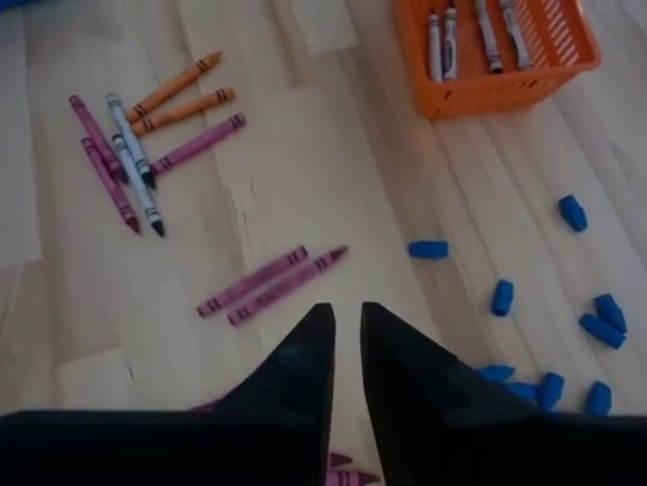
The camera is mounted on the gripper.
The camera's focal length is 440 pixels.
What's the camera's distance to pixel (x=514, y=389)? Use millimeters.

Looks like 266 millimeters.

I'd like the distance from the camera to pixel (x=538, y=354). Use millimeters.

Depth: 279 millimeters.

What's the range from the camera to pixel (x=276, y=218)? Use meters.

0.311 meters, roughly.

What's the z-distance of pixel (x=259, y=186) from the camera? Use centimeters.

Around 31.9 centimeters.

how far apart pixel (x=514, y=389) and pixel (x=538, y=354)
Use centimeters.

Straight line: 3.0 centimeters.

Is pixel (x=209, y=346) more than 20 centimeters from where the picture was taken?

yes

